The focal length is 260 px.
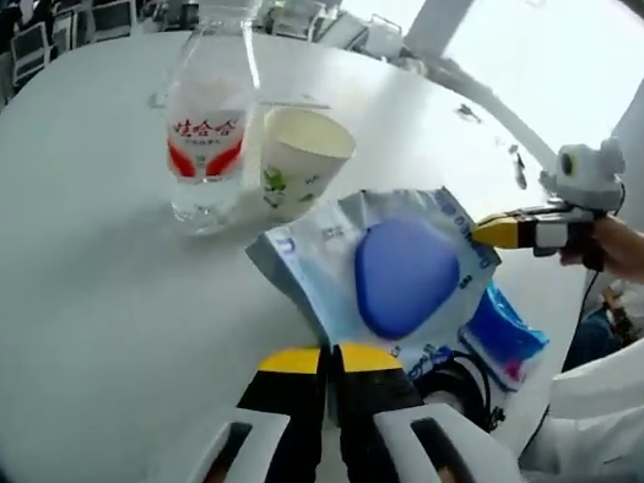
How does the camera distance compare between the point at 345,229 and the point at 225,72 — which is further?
the point at 345,229

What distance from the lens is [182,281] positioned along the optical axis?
0.547 ft

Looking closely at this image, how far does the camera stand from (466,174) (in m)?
0.452

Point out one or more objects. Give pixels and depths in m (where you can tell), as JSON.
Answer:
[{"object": "white table", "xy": [63, 251]}, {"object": "clear water bottle", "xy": [206, 135]}, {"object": "coiled black cable", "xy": [459, 380]}, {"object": "small blue packet", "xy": [506, 335], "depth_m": 0.203}, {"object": "paper cup", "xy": [299, 161], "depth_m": 0.172}, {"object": "white-and-blue pouch", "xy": [322, 266], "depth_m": 0.144}]

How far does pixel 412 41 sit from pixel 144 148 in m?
3.101

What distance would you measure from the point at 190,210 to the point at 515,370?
1.149 feet

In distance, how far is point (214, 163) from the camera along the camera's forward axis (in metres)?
0.139

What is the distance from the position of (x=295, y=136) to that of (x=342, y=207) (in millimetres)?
78

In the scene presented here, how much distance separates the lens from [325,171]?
0.602 ft

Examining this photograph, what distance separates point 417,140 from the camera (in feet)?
1.494

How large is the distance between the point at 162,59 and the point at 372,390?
63.7 cm

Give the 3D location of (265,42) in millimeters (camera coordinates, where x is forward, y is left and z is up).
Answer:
(604, 172, 601)

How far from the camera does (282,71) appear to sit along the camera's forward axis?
461mm

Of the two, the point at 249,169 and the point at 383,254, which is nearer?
the point at 383,254

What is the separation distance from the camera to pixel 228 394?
135 mm

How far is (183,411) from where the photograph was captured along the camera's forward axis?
118 millimetres

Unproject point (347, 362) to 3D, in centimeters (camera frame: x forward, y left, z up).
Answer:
(9.3, -1.0, -4.7)

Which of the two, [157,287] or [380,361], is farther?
[157,287]
